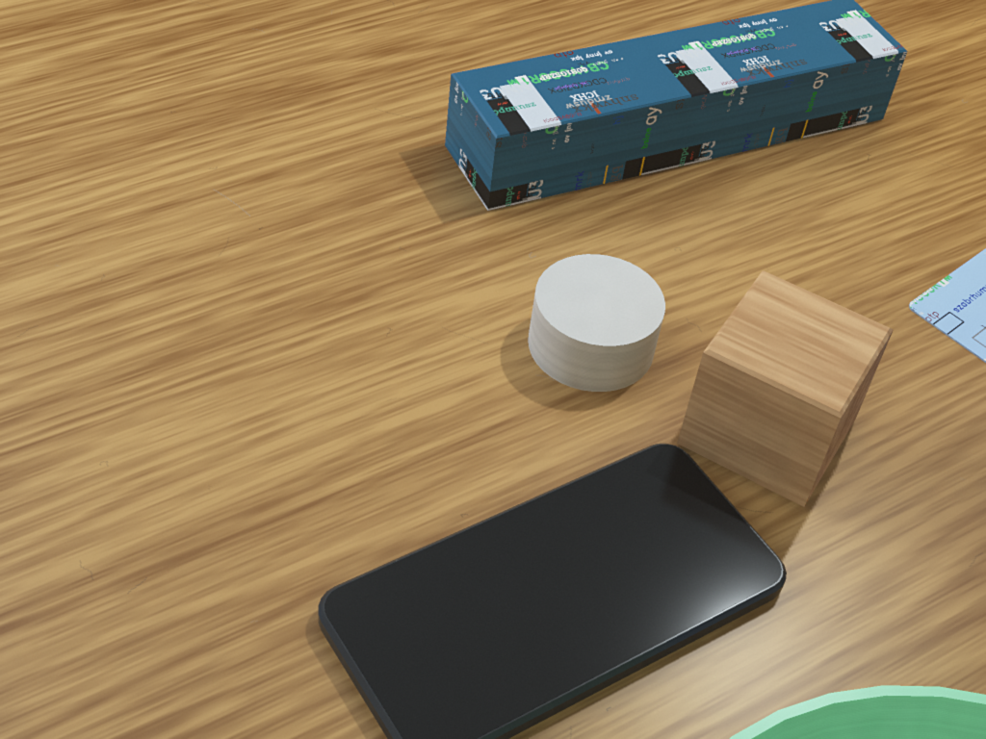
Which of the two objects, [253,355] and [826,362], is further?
[253,355]

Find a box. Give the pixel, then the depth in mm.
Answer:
(667,100), 592 mm

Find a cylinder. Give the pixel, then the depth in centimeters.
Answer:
(595, 322), 51.9 centimeters

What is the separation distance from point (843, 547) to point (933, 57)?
1.039ft

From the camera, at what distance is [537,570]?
0.46 metres

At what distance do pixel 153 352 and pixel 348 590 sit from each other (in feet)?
0.43

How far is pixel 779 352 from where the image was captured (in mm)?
481

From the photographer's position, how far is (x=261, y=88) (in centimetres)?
63.6

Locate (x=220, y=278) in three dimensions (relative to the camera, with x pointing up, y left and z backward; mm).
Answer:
(35, 105, -552)

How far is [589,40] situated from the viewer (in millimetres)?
685

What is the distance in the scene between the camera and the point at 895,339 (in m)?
0.56

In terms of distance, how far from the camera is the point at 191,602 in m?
0.45

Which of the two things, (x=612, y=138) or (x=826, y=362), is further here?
(x=612, y=138)

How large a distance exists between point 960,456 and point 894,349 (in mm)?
55

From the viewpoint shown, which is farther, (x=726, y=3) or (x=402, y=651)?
(x=726, y=3)

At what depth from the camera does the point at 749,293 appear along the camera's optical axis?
0.50 m

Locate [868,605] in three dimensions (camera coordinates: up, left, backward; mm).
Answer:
(-78, -124, -475)

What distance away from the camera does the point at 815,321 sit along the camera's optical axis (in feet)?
1.62

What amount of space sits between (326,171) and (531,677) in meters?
0.26
